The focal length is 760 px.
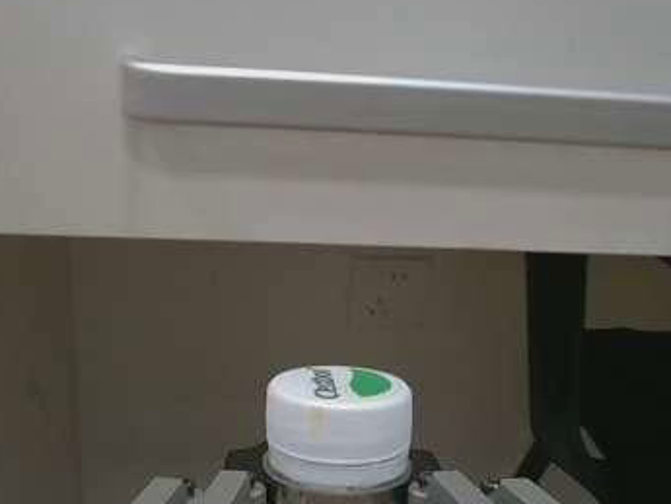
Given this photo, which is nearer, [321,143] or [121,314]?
[321,143]

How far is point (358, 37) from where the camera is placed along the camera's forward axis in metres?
0.27

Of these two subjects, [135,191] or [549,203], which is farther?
[549,203]

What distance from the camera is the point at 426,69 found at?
276 millimetres

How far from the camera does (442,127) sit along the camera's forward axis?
274 mm

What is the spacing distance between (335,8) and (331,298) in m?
0.54

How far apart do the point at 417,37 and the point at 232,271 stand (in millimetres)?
519

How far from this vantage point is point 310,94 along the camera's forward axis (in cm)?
26.4

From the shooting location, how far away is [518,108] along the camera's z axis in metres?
0.28

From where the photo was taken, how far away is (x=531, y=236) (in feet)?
1.03

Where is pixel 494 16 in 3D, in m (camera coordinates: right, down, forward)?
(0.055, -0.082, 0.273)

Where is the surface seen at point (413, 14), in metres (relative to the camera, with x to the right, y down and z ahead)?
(0.026, -0.082, 0.268)

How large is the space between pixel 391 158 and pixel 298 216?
0.04 meters

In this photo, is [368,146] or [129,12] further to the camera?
[368,146]

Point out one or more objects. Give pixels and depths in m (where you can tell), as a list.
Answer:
- drawer (261, 72)
- small bottle (337, 436)
- long silver handle (432, 104): 0.271 m

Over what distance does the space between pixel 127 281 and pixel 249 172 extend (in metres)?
0.50

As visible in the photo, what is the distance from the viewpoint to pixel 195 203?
0.28 metres

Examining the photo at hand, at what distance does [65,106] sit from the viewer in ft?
0.84
